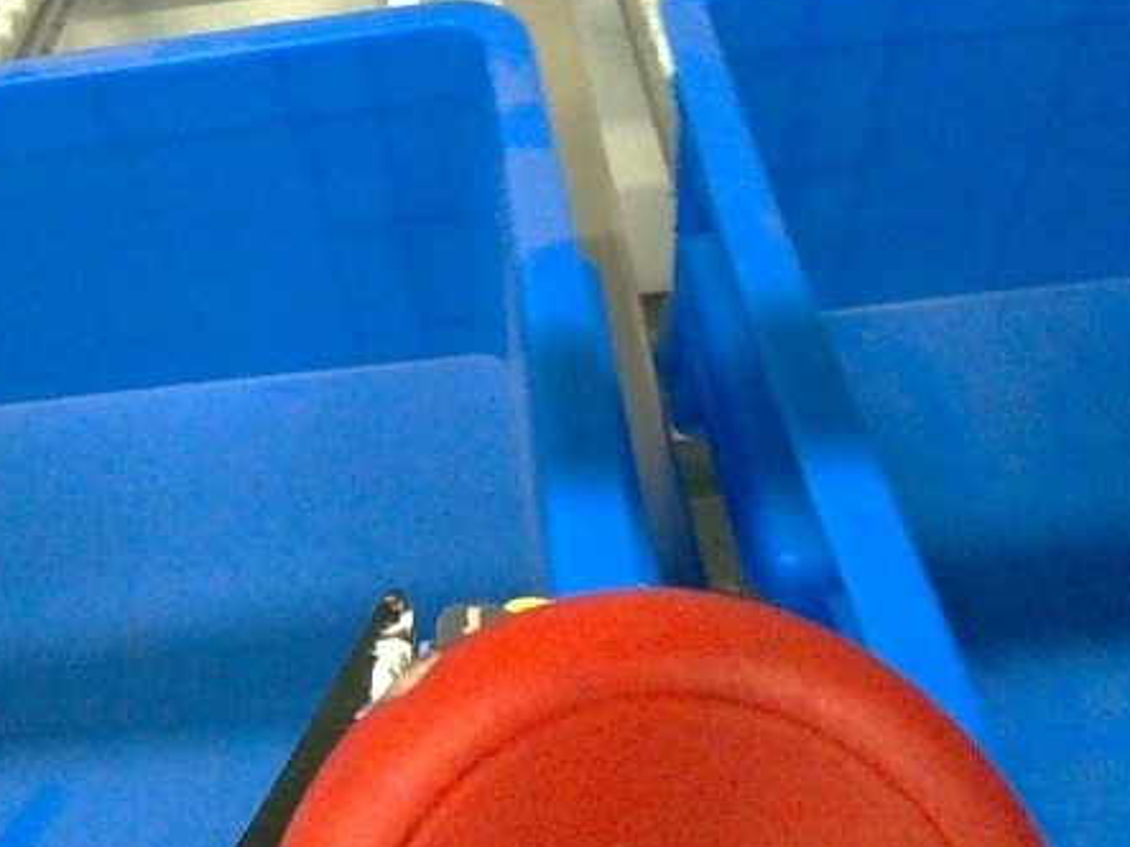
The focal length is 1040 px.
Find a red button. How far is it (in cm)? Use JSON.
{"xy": [659, 835], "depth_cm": 6.4}
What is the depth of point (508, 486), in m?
0.40
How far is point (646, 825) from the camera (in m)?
0.06
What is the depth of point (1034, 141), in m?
0.37
